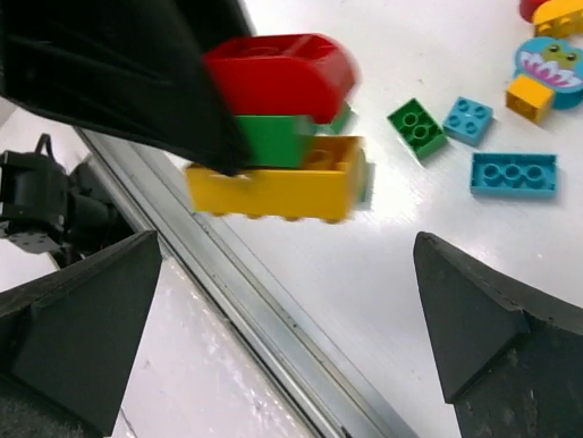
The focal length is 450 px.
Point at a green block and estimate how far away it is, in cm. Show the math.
Position in the image: (414, 125)
Opposite edges: (401, 107), (435, 150)
Span in pixels = sqrt((435 - 401)**2 + (150 - 107)**2) = 55 px
Real span ~ 5.1 cm
Depth = focal length * real span / span in pixels = 450 * 5.1 / 55 = 41.7 cm
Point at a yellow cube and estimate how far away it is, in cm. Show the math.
Position in the image: (531, 98)
Opposite edges: (510, 87), (549, 109)
Span in pixels = sqrt((549 - 510)**2 + (109 - 87)**2) = 45 px
Real span ~ 3.7 cm
Depth = focal length * real span / span in pixels = 450 * 3.7 / 45 = 37.0 cm
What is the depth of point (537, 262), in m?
0.35
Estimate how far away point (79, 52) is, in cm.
13.9
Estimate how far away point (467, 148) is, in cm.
39.9
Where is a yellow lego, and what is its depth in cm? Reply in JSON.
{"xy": [323, 188], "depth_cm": 15.7}
